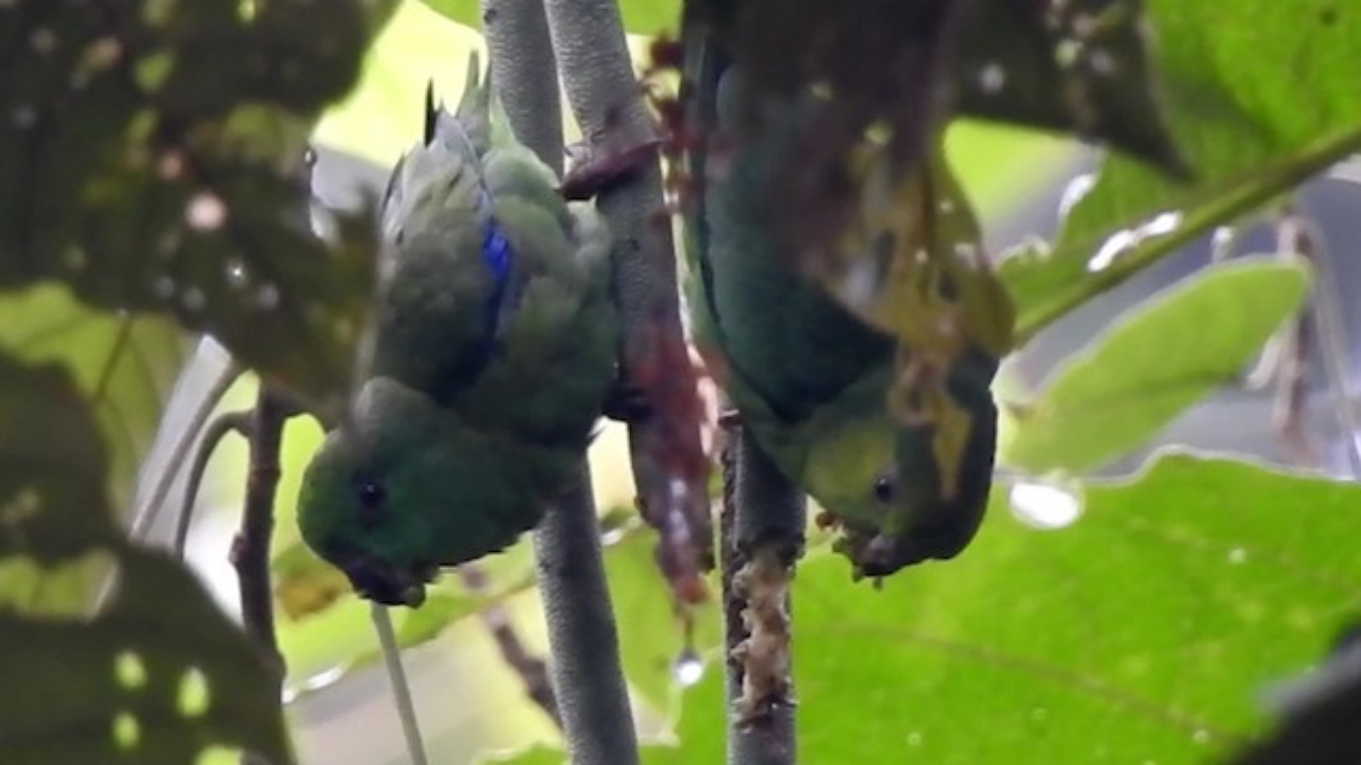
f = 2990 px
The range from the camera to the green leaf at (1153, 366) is sixty-six centimetres.
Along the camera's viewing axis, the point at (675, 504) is fifty centimetres out.
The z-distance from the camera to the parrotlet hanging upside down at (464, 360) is sixty-three centimetres.
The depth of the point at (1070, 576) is sixty centimetres.
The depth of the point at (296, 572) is sixty-seven centimetres.
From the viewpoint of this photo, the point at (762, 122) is forty-two centimetres away.
